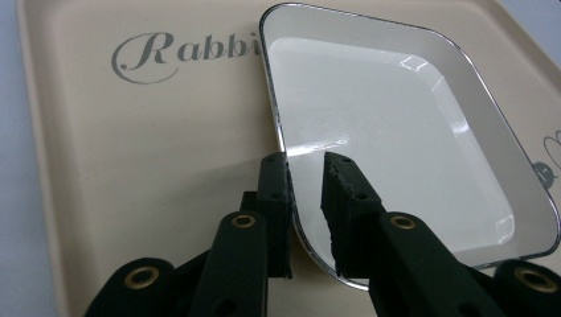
Seen from the camera, the white dish near (397, 132) lies at a depth of 17 cm.
Weighing point (151, 196) against point (384, 161) for camera distance, the nearer is point (151, 196).
The estimated depth of point (290, 32) from the camera is 18 cm.
The camera is separated from the beige tray near (132, 164) by 12 cm.
The distance between the lens and point (53, 148) is 11 cm.
The straight-line distance between the beige tray near (132, 164) and the white dish near (397, 132) is 14 cm.
Taking point (365, 266) as the reference, point (23, 139) is farther away by 4 cm.
